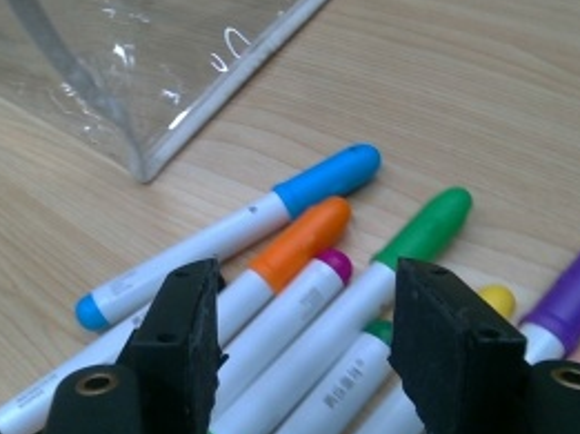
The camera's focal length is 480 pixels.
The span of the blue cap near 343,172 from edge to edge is 0.014 m.
